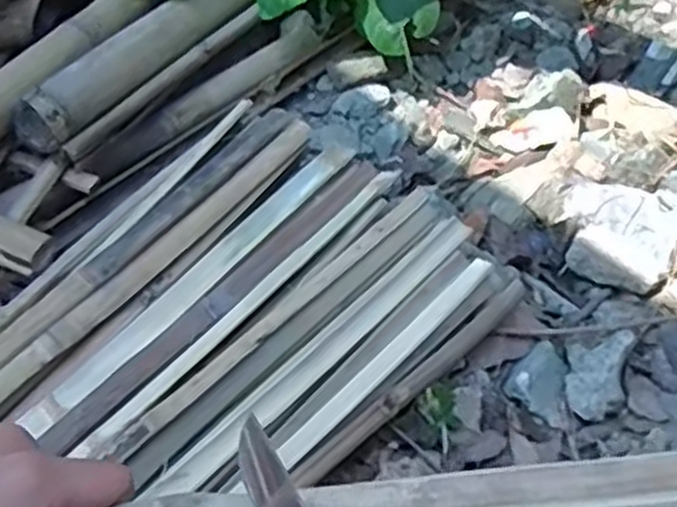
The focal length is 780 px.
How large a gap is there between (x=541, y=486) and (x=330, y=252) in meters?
0.635

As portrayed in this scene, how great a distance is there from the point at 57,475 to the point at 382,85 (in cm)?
103.4

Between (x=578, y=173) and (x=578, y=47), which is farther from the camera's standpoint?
(x=578, y=47)

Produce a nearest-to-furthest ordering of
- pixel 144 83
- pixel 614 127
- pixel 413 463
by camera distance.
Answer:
pixel 413 463 < pixel 144 83 < pixel 614 127

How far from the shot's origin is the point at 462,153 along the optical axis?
46.13 inches

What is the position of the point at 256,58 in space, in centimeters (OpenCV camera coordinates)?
(-12.6, -30.2, 119.9)

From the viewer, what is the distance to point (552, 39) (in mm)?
1360

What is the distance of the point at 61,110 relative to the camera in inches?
36.79

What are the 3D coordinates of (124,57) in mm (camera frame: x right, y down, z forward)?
(-290, -267, 1039)

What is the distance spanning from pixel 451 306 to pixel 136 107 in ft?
1.630

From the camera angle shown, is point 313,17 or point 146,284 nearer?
point 146,284

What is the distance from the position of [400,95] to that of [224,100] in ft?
0.927

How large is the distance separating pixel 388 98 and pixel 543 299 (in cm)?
41.9

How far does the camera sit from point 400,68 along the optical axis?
122.3 centimetres

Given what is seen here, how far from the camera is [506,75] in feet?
4.209

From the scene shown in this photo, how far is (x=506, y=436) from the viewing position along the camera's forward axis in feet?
2.816

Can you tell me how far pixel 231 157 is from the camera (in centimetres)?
97.1

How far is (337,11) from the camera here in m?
1.303

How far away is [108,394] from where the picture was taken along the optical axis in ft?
2.500

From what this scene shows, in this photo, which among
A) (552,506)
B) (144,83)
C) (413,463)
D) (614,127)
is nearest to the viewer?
(552,506)

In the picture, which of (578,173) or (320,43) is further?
(320,43)

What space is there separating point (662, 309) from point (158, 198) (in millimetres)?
632

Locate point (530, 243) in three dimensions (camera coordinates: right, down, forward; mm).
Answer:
(254, -13, 1053)
